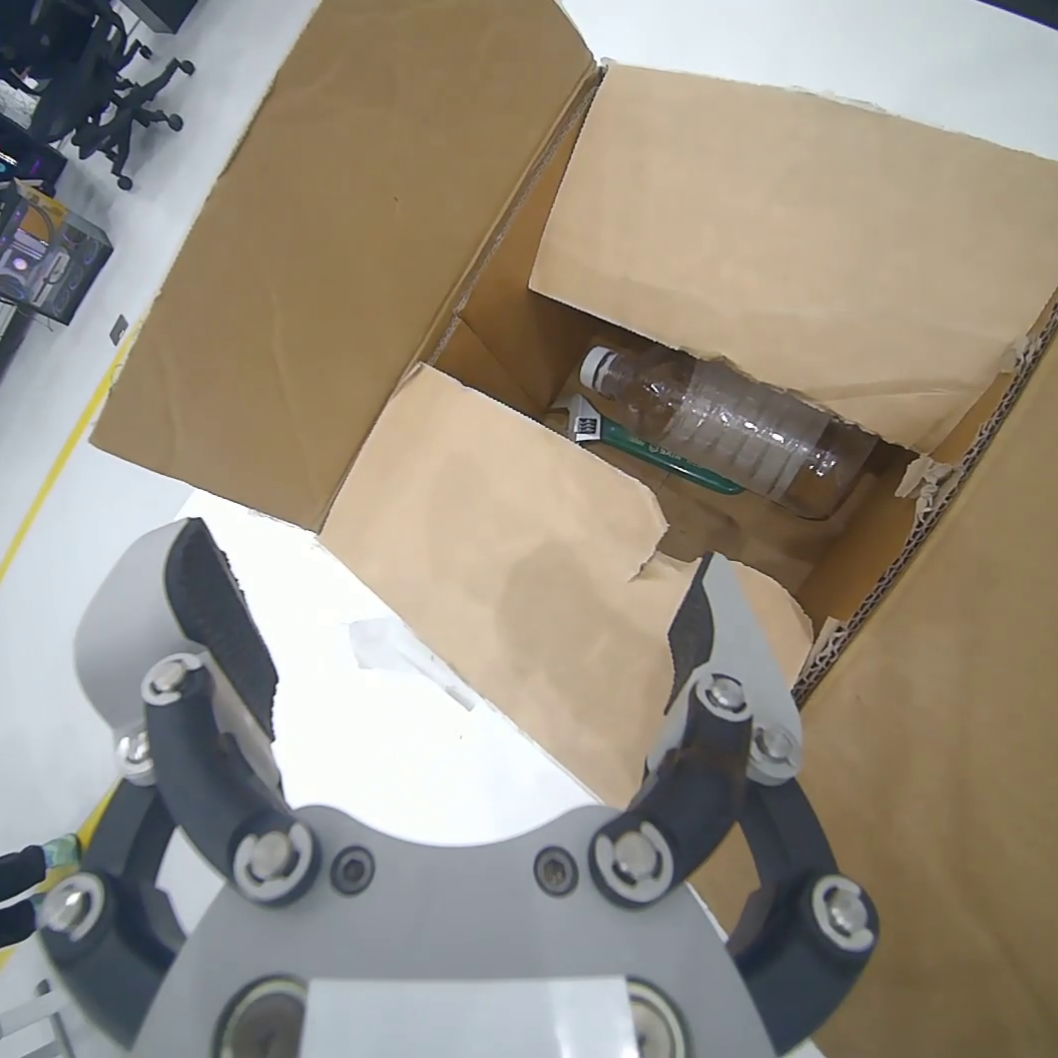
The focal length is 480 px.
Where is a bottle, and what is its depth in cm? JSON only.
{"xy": [746, 431], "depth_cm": 26.9}
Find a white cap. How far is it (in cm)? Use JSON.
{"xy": [591, 373], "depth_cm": 33.3}
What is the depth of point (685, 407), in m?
0.287
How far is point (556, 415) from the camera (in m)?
0.396
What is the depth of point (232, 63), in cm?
200.2
